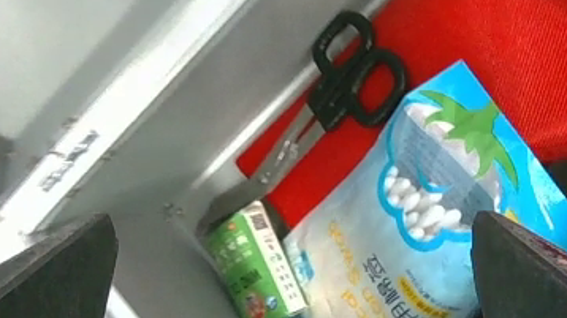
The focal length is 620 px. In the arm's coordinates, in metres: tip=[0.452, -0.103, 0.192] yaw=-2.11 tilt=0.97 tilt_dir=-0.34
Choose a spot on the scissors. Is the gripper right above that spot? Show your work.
Scissors: pixel (333, 98)
Spot straight below the gripper: (368, 208)
Error right in the picture ≈ -0.019 m
Error up in the picture ≈ 0.049 m
Picture right, in the arm's axes = (cos(yaw), sin(yaw)) = (cos(-2.11), sin(-2.11)) = (-0.513, -0.858)
Picture up, in the arm's axes = (-sin(yaw), cos(yaw)) = (0.858, -0.513)
Move = error right × picture right + error up × picture up = -0.019 × (-0.513, -0.858) + 0.049 × (0.858, -0.513) = (0.052, -0.009) m
Target = tip + move = (0.452, -0.103) + (0.052, -0.009) = (0.504, -0.112) m
Distance to move = √(0.052² + (-0.009)²) = 0.053 m
Lined up (within 0.02 m)? 0.053 ≥ 0.02, so no
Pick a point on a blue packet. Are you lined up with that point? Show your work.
Blue packet: pixel (379, 257)
Spot straight below the gripper: (368, 208)
Error right in the picture ≈ 0.004 m
Error up in the picture ≈ -0.020 m
Picture right, in the arm's axes = (cos(yaw), sin(yaw)) = (cos(-2.11), sin(-2.11)) = (-0.513, -0.858)
Picture up, in the arm's axes = (-sin(yaw), cos(yaw)) = (0.858, -0.513)
Move = error right × picture right + error up × picture up = 0.004 × (-0.513, -0.858) + (-0.020) × (0.858, -0.513) = (-0.019, 0.007) m
Target = tip + move = (0.452, -0.103) + (-0.019, 0.007) = (0.433, -0.096) m
Distance to move = √((-0.019)² + 0.007²) = 0.02025 m
Lined up (within 0.02 m)? 0.02025 ≥ 0.02, so no
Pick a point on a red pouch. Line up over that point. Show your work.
Red pouch: pixel (513, 0)
Spot straight below the gripper: (368, 208)
Error right in the picture ≈ 0.059 m
Error up in the picture ≈ 0.082 m
Picture right, in the arm's axes = (cos(yaw), sin(yaw)) = (cos(-2.11), sin(-2.11)) = (-0.513, -0.858)
Picture up, in the arm's axes = (-sin(yaw), cos(yaw)) = (0.858, -0.513)
Move = error right × picture right + error up × picture up = 0.059 × (-0.513, -0.858) + 0.082 × (0.858, -0.513) = (0.040, -0.093) m
Target = tip + move = (0.452, -0.103) + (0.040, -0.093) = (0.492, -0.196) m
Distance to move = √(0.040² + (-0.093)²) = 0.101 m
Already lined up (within 0.02 m)? 0.101 ≥ 0.02, so no
